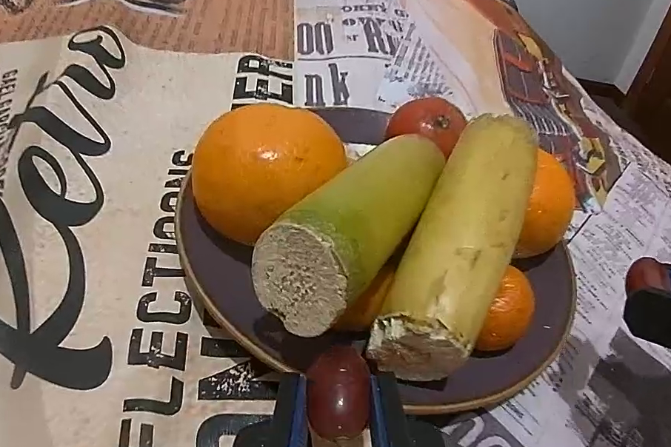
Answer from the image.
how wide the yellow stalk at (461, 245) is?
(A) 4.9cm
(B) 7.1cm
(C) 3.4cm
(C) 3.4cm

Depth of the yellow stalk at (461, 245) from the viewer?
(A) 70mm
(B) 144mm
(B) 144mm

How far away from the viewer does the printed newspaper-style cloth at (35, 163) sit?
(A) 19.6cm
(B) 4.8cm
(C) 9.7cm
(A) 19.6cm

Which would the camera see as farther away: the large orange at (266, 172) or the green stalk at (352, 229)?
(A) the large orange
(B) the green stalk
(A) the large orange

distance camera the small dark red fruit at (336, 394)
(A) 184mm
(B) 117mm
(B) 117mm

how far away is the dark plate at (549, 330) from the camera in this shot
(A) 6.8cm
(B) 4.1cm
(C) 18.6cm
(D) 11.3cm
(C) 18.6cm

